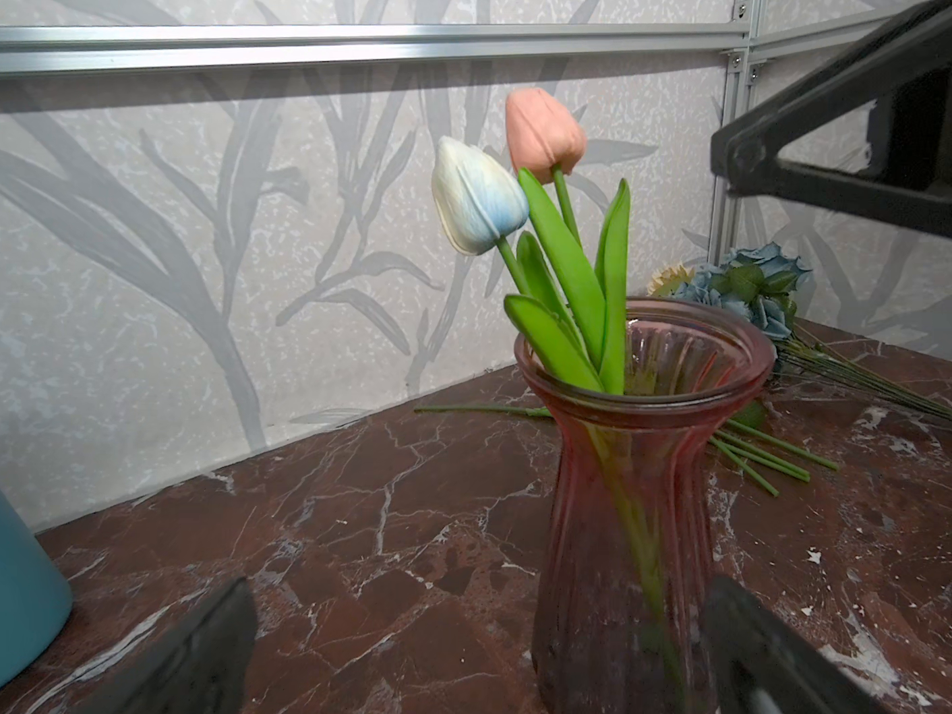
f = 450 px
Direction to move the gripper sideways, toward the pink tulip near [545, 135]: right.
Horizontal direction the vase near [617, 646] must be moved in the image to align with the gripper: left.
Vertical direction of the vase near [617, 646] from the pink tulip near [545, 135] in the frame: down
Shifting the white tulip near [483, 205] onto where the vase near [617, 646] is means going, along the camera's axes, 0.063 m to the right, 0.180 m down and 0.037 m forward.
